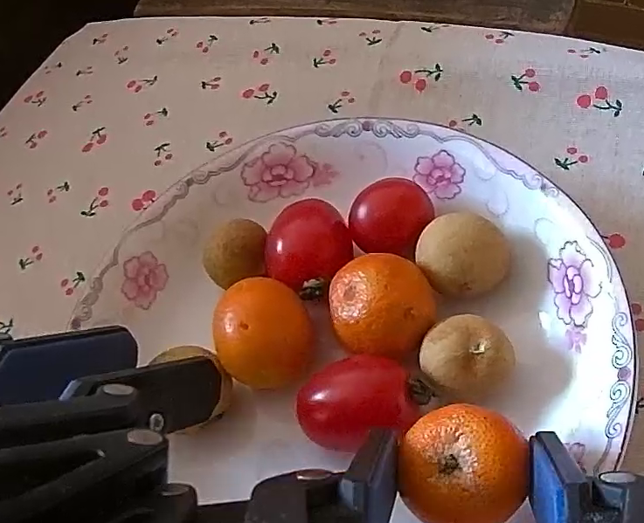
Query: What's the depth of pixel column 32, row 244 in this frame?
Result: Pixel column 32, row 244 sits about 0.301 metres away.
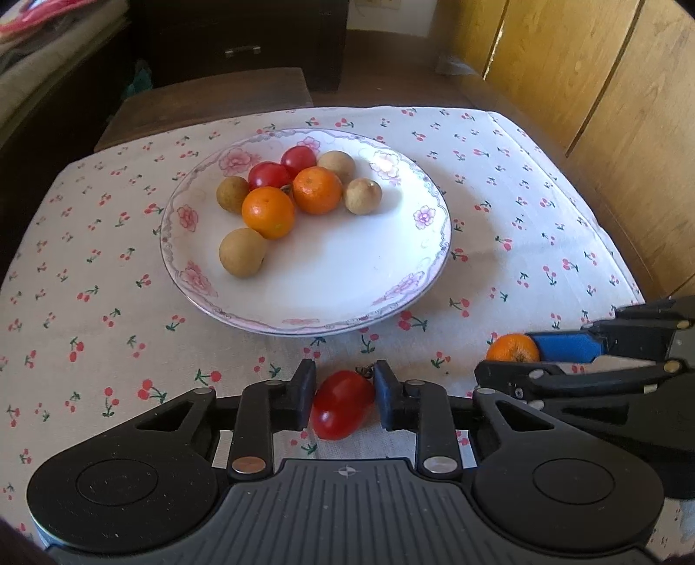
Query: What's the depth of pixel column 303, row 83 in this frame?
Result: Pixel column 303, row 83 sits about 0.368 metres away.
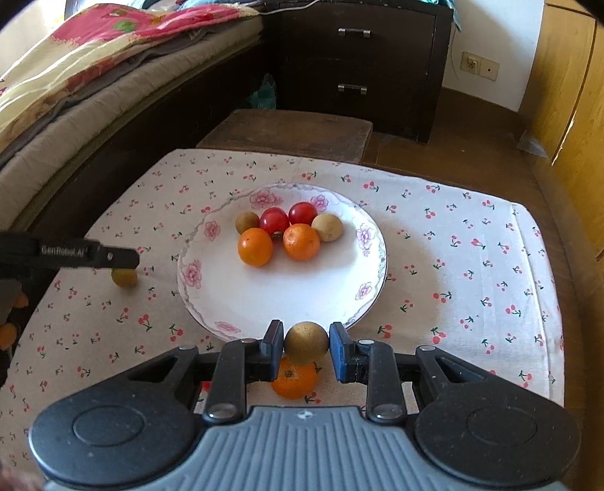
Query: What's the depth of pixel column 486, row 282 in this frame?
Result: Pixel column 486, row 282 sits about 0.246 metres away.
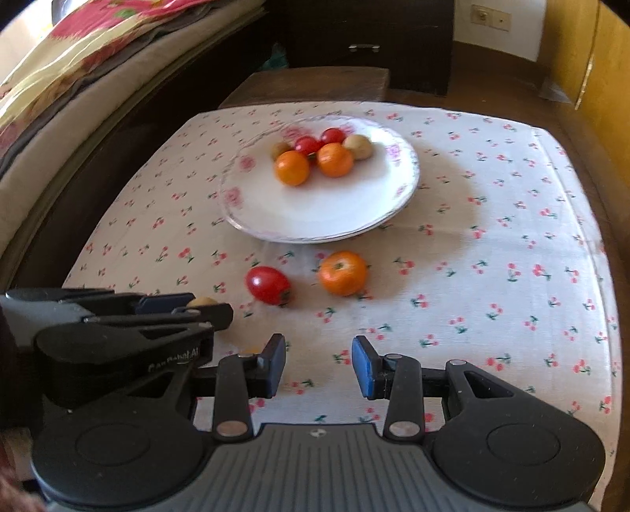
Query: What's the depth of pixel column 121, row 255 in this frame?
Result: Pixel column 121, row 255 sits about 0.277 metres away.
